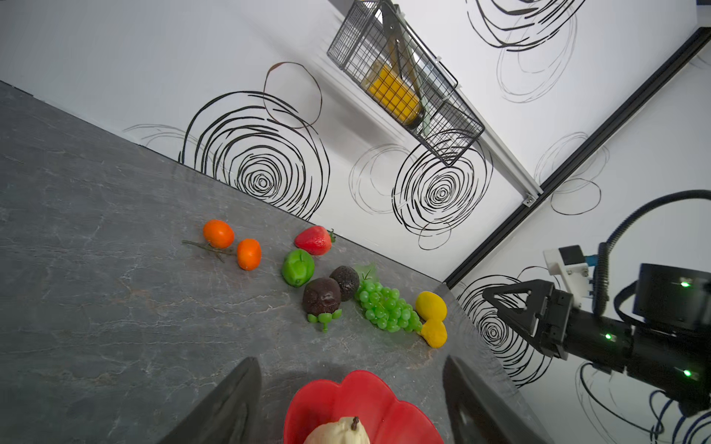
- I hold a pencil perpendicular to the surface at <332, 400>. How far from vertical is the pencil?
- 52 degrees.
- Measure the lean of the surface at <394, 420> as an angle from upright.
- 39 degrees.
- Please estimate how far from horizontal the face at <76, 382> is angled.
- 0 degrees.
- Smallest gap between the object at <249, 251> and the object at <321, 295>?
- 8cm.
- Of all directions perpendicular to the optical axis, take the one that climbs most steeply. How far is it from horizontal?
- 71 degrees.
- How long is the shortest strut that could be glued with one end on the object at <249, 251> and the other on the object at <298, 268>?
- 4cm.
